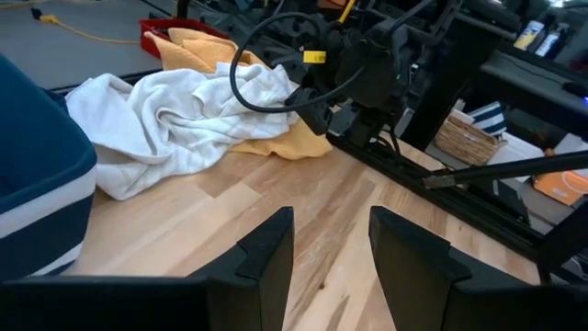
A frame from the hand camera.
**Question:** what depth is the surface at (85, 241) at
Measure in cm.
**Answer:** 28.2 centimeters

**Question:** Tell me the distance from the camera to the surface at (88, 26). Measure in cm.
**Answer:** 228.4 centimeters

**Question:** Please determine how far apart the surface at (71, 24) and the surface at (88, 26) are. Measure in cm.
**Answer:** 10.9 centimeters

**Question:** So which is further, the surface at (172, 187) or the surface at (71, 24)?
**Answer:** the surface at (71, 24)

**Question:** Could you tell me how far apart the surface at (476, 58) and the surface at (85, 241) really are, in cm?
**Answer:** 84.2 centimeters

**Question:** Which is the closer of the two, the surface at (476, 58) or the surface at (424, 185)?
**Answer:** the surface at (424, 185)

